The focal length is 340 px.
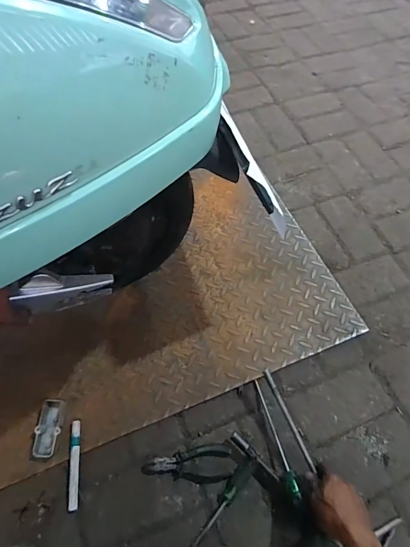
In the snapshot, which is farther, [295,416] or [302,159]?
[302,159]

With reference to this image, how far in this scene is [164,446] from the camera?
2.130ft

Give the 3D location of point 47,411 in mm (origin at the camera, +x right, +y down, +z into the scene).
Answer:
(-306, 268, 663)

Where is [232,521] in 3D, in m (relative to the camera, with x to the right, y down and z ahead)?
(0.047, 0.435, 0.598)

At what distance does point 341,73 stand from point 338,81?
58 millimetres

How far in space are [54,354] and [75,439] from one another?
0.20m

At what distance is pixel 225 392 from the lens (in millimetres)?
700

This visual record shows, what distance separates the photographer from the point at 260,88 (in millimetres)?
1200

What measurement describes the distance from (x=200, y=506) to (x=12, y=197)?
1.956 ft

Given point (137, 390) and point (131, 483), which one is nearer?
point (131, 483)

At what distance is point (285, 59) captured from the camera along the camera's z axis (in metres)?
1.33

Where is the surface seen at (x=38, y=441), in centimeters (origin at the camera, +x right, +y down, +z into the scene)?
(-31.0, 31.3, 63.4)

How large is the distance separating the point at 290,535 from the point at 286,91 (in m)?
1.26

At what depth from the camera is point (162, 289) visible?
804mm

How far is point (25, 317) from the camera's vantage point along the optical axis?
1.608 feet

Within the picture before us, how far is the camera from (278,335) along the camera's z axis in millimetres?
761

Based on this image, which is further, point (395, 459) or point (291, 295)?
point (291, 295)

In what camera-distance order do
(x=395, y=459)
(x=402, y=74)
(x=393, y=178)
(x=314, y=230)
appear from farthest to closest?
(x=402, y=74) > (x=393, y=178) > (x=314, y=230) > (x=395, y=459)

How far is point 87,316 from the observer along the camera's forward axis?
78.5cm

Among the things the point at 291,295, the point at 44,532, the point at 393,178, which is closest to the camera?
the point at 44,532

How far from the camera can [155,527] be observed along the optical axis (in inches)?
23.00

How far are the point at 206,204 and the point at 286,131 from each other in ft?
1.34

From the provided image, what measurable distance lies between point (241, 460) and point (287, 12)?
176.9 cm
